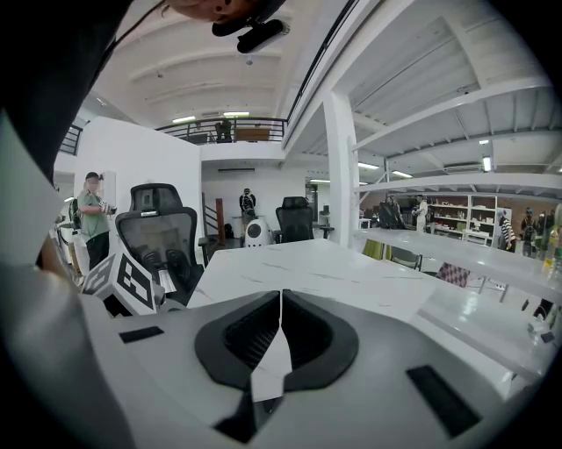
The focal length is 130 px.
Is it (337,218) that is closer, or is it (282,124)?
(337,218)

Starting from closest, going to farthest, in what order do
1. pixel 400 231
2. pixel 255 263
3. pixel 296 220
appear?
1. pixel 255 263
2. pixel 400 231
3. pixel 296 220

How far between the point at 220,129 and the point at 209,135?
39.1 cm

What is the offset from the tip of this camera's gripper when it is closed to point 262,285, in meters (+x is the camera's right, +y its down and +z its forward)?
(-0.049, 0.129, 0.280)

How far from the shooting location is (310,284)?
381mm

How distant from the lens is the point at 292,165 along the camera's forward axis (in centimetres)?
442.5

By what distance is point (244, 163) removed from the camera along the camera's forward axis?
4134 mm

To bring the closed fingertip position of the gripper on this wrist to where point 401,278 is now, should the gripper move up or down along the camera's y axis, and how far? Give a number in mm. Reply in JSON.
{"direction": "down", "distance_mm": 121}

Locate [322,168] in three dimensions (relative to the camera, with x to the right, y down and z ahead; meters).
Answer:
(1.598, -2.212, 4.787)

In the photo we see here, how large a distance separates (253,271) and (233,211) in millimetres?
4295

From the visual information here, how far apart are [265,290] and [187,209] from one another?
67.8 centimetres

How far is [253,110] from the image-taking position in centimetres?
514.6

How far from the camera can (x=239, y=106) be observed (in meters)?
4.82

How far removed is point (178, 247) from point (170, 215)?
22.2cm

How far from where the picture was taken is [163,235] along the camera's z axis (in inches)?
25.51

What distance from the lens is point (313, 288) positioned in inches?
14.21

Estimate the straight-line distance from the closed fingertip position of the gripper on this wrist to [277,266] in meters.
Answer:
0.42

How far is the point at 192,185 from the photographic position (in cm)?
180.8

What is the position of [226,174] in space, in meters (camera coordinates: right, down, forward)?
(-1.860, -1.758, 4.145)

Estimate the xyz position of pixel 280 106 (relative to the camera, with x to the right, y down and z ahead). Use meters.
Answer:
(-0.026, -4.496, 4.014)

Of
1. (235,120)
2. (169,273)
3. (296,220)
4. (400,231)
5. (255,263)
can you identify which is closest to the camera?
(255,263)

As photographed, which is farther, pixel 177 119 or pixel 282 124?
pixel 177 119

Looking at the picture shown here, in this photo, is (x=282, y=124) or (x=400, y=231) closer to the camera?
(x=400, y=231)

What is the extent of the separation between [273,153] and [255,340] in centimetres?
388.7

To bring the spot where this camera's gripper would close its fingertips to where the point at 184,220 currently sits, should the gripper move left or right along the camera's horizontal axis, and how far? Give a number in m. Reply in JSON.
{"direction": "left", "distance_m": 0.576}

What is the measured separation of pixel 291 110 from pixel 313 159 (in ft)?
5.08

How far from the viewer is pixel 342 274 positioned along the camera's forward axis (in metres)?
0.42
